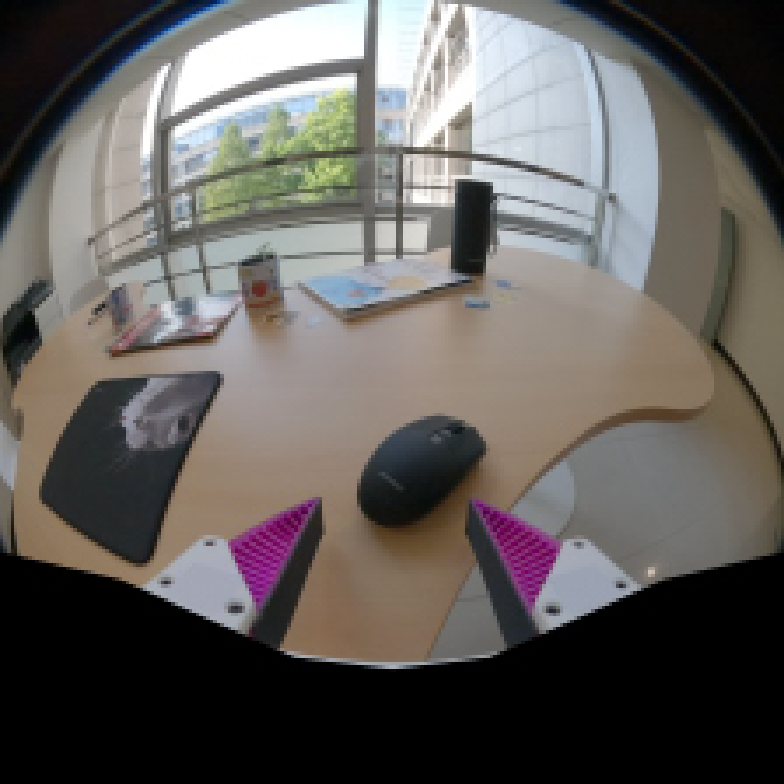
Quick check: width of the mouse at (421, 460)? Report lengths in cm.
Answer:
The mouse at (421, 460) is roughly 6 cm across.
depth of the coloured book at (362, 288)
Report lengths in cm.
Answer:
The z-distance from the camera to the coloured book at (362, 288) is 50 cm.
